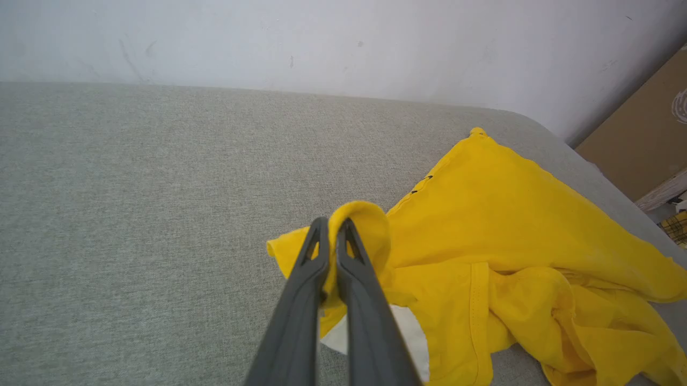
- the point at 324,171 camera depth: 27 centimeters
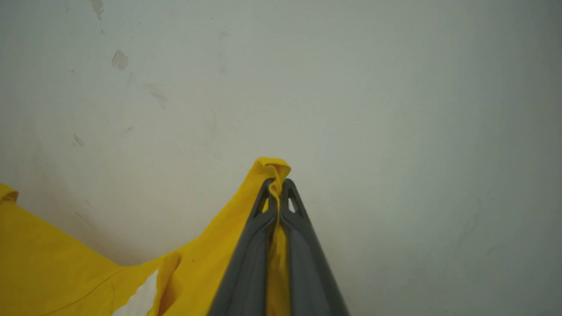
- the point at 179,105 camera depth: 21 centimeters
